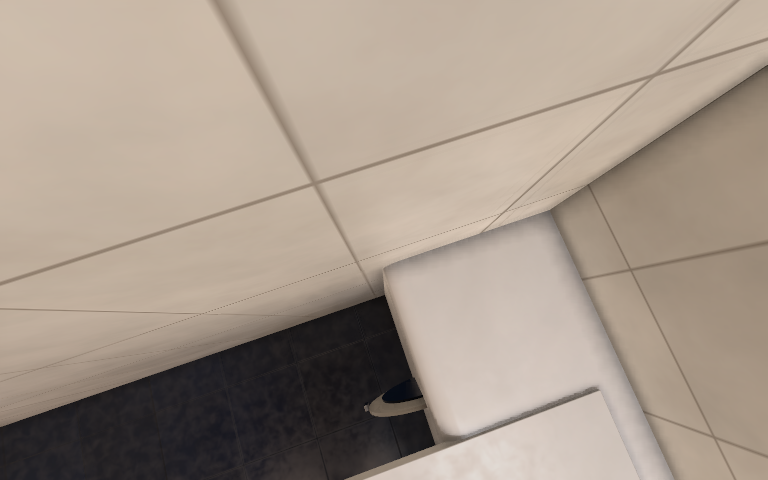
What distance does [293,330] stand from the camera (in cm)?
149.4

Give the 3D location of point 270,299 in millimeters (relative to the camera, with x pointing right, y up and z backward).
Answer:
(-202, -106, -625)

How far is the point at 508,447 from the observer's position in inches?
24.11

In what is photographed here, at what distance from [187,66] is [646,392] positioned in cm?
78.2

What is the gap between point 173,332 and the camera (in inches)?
24.26

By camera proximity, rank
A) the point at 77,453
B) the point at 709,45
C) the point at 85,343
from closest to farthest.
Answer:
the point at 709,45, the point at 85,343, the point at 77,453

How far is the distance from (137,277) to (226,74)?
0.241 metres

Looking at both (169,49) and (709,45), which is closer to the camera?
(169,49)

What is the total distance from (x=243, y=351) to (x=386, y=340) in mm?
604

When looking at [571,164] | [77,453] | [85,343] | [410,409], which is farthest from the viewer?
[77,453]

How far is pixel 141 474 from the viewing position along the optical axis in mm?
1378

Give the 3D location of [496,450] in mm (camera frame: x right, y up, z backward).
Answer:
(196, -367, -612)

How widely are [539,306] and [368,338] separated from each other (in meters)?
0.934

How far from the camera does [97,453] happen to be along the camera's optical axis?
4.580ft

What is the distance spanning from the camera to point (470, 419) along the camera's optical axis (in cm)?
63.2

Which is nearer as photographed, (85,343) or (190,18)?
(190,18)

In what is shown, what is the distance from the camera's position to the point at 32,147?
12.6 centimetres

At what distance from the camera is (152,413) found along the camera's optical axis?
4.680 ft

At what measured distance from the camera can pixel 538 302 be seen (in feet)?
2.218

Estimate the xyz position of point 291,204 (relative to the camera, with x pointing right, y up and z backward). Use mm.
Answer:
(-67, 26, -253)

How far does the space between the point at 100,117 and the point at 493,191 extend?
0.371 metres

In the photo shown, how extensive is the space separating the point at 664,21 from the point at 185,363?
1.733 meters

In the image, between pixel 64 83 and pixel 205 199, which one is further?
pixel 205 199
